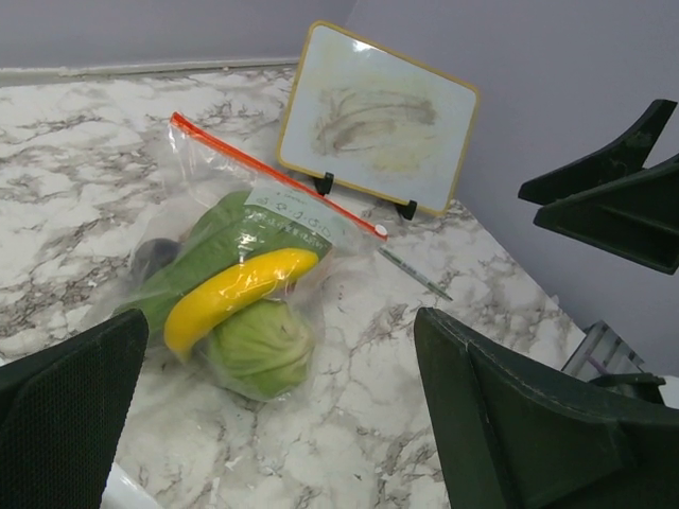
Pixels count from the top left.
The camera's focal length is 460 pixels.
* **approach-axis distance from fingertips to the red-orange zipper at pixel <180, 122>:** 0.342 m
* **the red-orange zipper at pixel <180, 122> L-R distance from jaws:** 0.118 m to the left
